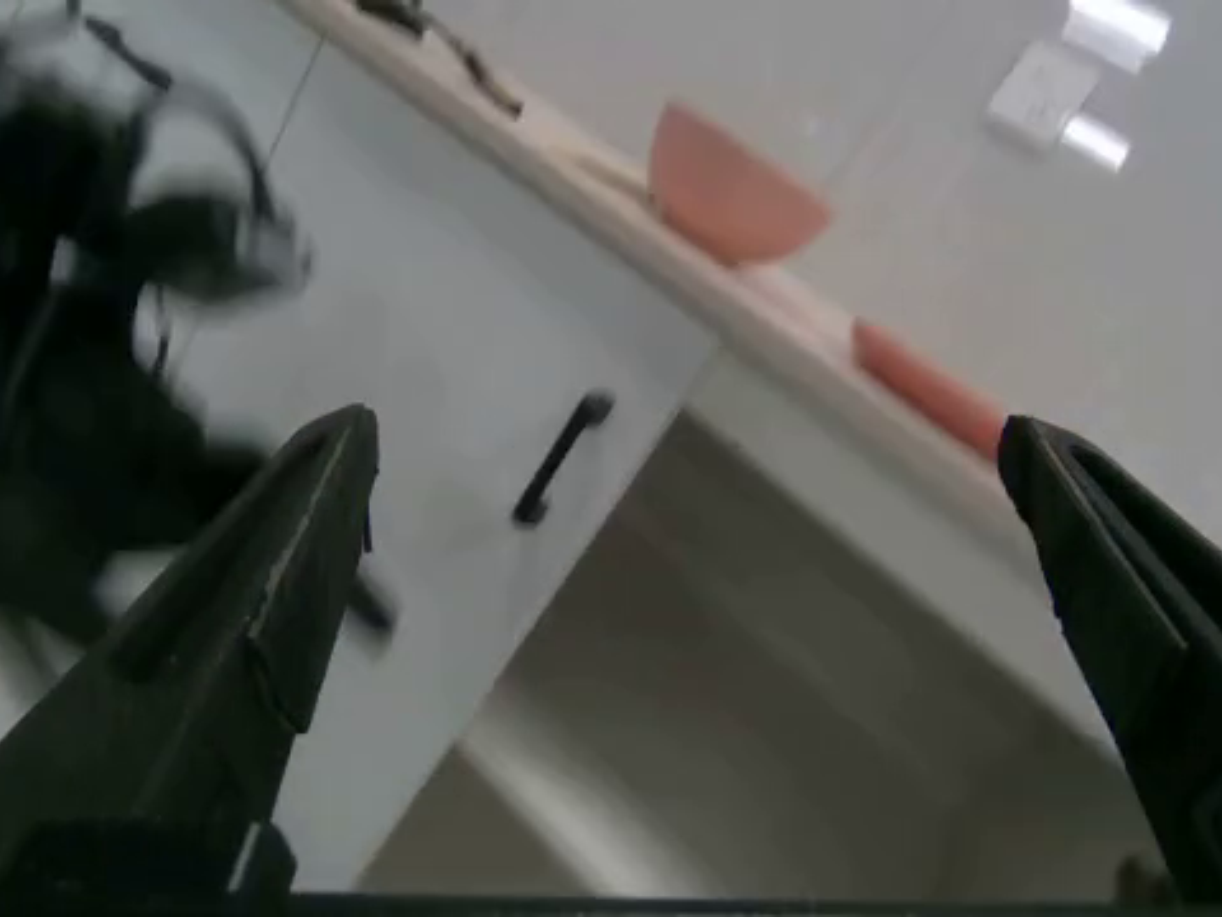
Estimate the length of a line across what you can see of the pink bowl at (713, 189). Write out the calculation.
True span: about 12.3 cm
Edge pixels: (653, 149), (798, 247)
Span in pixels = sqrt((798 - 653)^2 + (247 - 149)^2) = 175 px
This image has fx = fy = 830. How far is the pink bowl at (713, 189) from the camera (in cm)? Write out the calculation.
Depth = focal length * true span / span in pixels = 830 * 12.3 / 175 = 58.3 cm
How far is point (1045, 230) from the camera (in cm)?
91.6
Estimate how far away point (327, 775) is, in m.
0.66
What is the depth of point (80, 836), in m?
0.06
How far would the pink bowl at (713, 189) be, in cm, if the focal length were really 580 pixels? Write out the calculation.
Depth = focal length * true span / span in pixels = 580 * 12.3 / 175 = 40.8 cm
